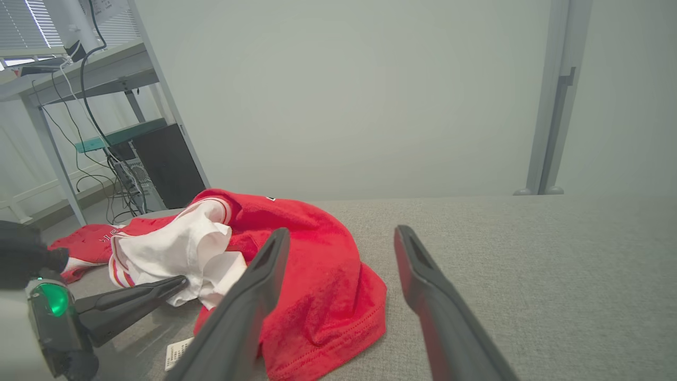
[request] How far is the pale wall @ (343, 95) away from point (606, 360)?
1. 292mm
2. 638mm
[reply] 2. 638mm
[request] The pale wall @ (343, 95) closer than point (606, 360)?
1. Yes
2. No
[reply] 2. No
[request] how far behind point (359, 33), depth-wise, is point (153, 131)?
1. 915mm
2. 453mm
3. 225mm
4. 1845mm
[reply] 1. 915mm
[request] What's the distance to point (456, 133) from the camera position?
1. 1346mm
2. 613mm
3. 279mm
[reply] 2. 613mm
